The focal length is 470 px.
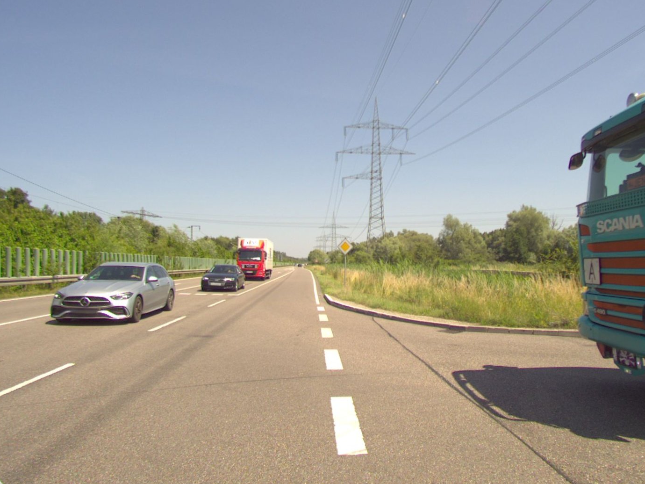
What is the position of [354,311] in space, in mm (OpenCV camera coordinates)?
(1057, 2226, 15262)

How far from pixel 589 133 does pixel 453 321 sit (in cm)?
739

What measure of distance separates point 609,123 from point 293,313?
11504mm

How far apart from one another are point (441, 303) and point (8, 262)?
17.2m

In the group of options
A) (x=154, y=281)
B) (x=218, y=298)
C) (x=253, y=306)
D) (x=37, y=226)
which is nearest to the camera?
(x=154, y=281)

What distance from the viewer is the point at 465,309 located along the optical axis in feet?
39.9

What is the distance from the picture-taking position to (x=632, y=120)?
466 centimetres

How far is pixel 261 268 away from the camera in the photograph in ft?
130

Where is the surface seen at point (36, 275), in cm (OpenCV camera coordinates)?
(-1266, 146, 2170)

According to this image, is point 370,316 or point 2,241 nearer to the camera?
point 370,316

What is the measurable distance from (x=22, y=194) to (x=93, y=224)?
55.3 metres

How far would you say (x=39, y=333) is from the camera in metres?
9.97

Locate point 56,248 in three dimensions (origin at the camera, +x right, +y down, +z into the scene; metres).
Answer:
(-15.36, 0.40, 28.25)

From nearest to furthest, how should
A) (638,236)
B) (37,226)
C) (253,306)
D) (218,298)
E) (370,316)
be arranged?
(638,236), (370,316), (253,306), (218,298), (37,226)

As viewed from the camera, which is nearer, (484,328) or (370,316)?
(484,328)

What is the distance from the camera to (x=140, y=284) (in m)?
12.7

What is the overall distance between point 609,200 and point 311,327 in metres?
8.00

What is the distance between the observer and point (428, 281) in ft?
57.4

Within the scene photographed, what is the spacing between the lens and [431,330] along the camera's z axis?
1098 cm

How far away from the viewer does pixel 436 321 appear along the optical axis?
12.4 meters

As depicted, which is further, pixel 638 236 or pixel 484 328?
pixel 484 328

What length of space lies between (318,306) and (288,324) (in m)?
6.36

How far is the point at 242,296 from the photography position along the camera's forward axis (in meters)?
23.2
